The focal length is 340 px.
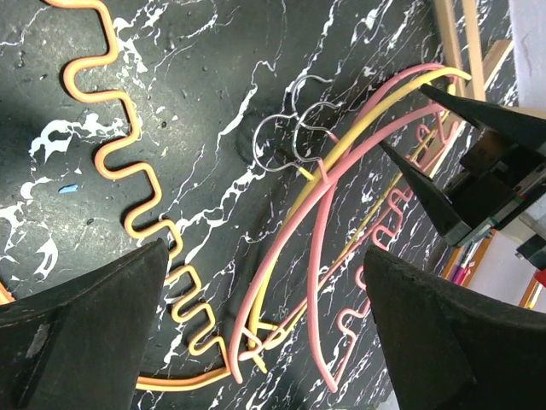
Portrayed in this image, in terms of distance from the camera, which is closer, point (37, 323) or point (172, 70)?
point (37, 323)

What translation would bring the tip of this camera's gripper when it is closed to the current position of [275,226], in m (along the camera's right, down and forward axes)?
(0.010, 0.001, 0.185)

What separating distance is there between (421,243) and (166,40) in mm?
546

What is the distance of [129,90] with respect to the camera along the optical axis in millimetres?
207

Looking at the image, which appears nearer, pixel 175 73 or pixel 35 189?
pixel 35 189

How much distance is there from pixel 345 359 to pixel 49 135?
52.6 centimetres

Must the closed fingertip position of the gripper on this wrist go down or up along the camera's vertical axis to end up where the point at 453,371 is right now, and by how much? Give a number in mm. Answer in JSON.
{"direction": "down", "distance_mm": 19}

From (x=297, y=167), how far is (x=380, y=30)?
0.167 m

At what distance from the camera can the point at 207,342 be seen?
32.5 cm

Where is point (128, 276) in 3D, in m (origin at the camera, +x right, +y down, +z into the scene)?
(-0.046, 0.023, 0.111)

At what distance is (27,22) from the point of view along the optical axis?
0.166m

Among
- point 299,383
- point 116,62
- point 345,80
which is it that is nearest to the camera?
point 116,62

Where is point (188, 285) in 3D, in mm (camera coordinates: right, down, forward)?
(-67, 68, 289)

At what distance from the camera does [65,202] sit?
8.04 inches

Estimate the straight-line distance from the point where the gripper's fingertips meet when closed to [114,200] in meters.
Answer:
0.127

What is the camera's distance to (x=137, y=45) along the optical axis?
0.660ft

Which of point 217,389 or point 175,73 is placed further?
point 217,389

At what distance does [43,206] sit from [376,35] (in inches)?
13.00

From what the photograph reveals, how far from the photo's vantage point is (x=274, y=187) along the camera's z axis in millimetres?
315

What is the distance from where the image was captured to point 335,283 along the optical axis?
0.449 meters

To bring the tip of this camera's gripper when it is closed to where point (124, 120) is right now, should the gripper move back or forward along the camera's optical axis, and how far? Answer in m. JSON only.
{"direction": "forward", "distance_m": 0.062}

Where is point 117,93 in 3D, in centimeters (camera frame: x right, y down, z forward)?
(-9.0, -6.9, 20.0)

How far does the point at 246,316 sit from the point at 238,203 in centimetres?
10.9

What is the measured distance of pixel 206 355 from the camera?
333mm

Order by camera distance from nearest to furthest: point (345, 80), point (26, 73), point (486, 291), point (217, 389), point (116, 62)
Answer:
point (26, 73), point (116, 62), point (345, 80), point (217, 389), point (486, 291)

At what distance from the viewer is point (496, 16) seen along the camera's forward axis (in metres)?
0.493
